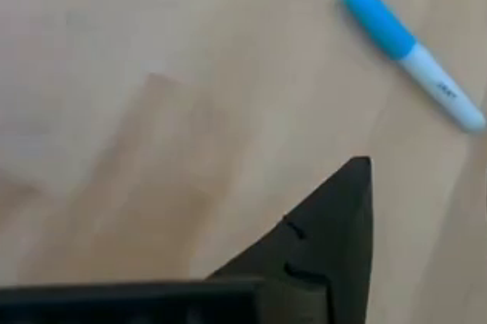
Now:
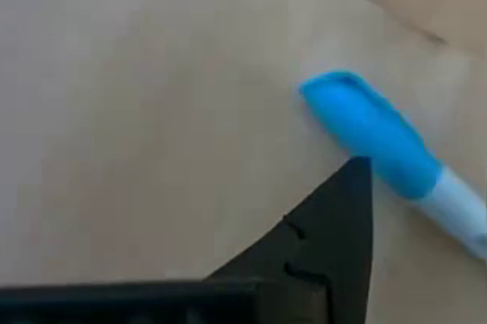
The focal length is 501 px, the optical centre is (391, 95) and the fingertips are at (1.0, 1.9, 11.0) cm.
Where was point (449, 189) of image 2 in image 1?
[420, 55]
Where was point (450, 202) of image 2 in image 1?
[421, 62]
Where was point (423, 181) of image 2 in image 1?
[405, 47]
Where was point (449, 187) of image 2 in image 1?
[420, 55]
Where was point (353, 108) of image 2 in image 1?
[369, 3]
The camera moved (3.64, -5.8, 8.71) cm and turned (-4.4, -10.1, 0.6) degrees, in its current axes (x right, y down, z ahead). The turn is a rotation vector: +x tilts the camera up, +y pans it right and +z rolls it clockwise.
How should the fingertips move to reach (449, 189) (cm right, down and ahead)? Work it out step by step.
Match in image 1: (420, 55)
Lens distortion: small
With the camera's turn undone = (420, 55) rotated by (4.4, 10.1, -0.6) degrees = (511, 13)
Disparity in y = 13 - 189 = -176 px
Pixels from centre = 13 - 95 = -82 px
Depth = (focal length * move down - pixels from centre * move ahead) / disparity = (501 * (-5.8) - (-82) * 8.71) / (-176) = (-2905.8 - (-714.22)) / (-176) = -2191.58 / (-176) = 12.5 cm
Right of the camera = (x - centre x) * depth / focal length = (449 - 391) * 12.5 / 501 = 1.4 cm
Down from the camera = (y - centre y) * depth / focal length = (189 - 95) * 12.5 / 501 = 2.3 cm
Offset = (right, down, depth) - fingertips = (1.4, 2.3, 12.5) - (1.0, 1.9, 11.0) = (0.4, 0.4, 1.5) cm
If I closed now, would that point be between the fingertips? maybe
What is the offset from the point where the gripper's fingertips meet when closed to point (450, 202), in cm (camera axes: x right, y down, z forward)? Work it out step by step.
Match in image 1: (421, 62)
Lens distortion: small
With the camera's turn undone = (421, 62) rotated by (4.4, 10.1, -0.6) degrees = (512, 21)
Disparity in y = 21 - 202 = -181 px
Pixels from centre = 21 - 95 = -74 px
Depth = (focal length * move down - pixels from centre * move ahead) / disparity = (501 * (-5.8) - (-74) * 8.71) / (-181) = (-2905.8 - (-644.54)) / (-181) = -2261.26 / (-181) = 12.5 cm
Right of the camera = (x - centre x) * depth / focal length = (450 - 391) * 12.5 / 501 = 1.5 cm
Down from the camera = (y - centre y) * depth / focal length = (202 - 95) * 12.5 / 501 = 2.7 cm
Offset = (right, down, depth) - fingertips = (1.5, 2.7, 12.5) - (1.0, 1.9, 11.0) = (0.5, 0.8, 1.5) cm
If I closed now, would that point be between the fingertips? maybe
